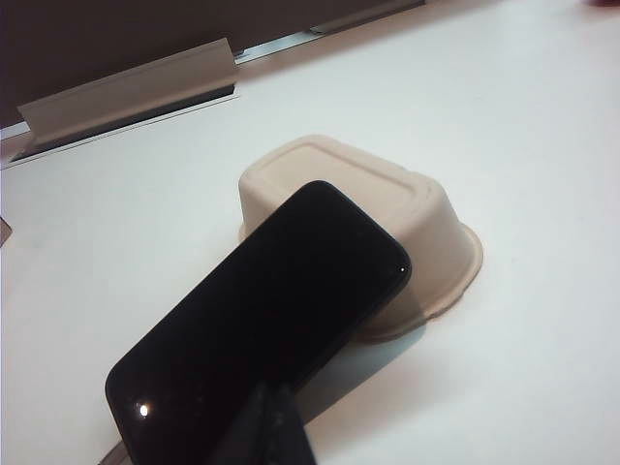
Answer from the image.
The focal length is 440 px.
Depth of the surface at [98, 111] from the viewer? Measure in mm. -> 733 mm
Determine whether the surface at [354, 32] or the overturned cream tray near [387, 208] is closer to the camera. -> the overturned cream tray near [387, 208]
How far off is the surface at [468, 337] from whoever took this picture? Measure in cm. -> 22.7 cm
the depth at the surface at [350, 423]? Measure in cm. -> 21.0 cm
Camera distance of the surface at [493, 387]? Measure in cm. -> 20.3 cm
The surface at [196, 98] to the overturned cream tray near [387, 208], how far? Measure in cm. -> 52.4 cm
